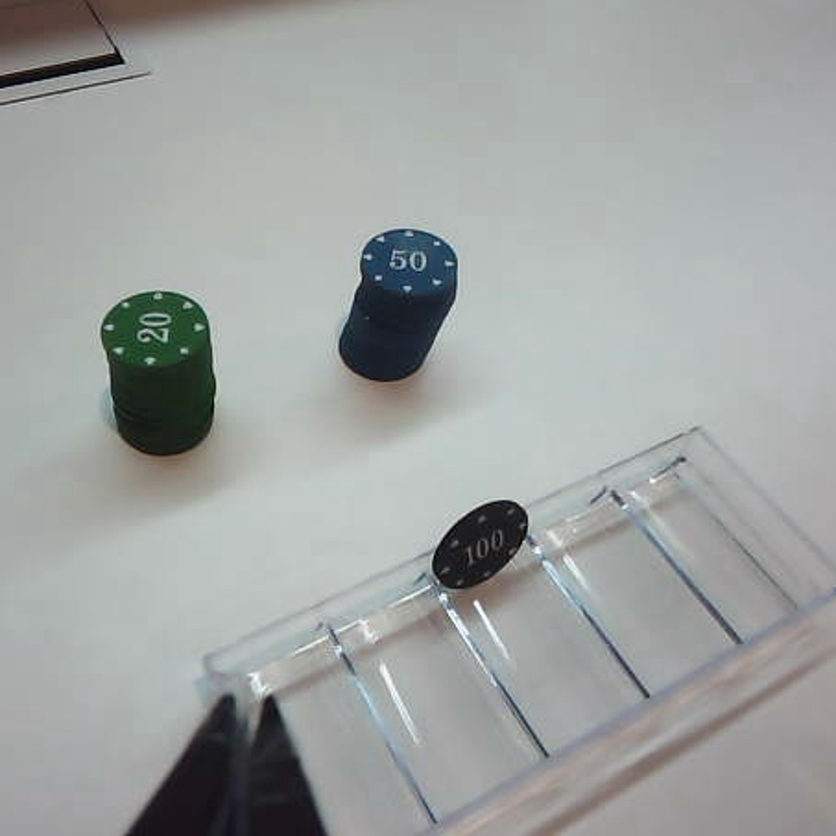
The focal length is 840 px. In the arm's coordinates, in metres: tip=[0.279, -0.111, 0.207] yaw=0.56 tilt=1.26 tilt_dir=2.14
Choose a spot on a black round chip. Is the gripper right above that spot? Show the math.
Black round chip: pixel (484, 539)
Spot straight below the gripper: below the picture
Error right in the picture: about 0.059 m
Error up in the picture: about 0.124 m
Picture right, in the arm's axes = (cos(yaw), sin(yaw)) = (cos(0.56), sin(0.56)) = (0.847, 0.531)
Picture up, in the arm's axes = (-sin(yaw), cos(yaw)) = (-0.531, 0.847)
Move = error right * picture right + error up * picture up = 0.059 * (0.847, 0.531) + 0.124 * (-0.531, 0.847) = (-0.016, 0.136) m
Goal = tip + move = (0.279, -0.111) + (-0.016, 0.136) = (0.263, 0.025) m
Distance to move = sqrt((-0.016)^2 + 0.136^2) = 0.137 m
Lined up (within 0.02 m)? 0.137 >= 0.02, so no
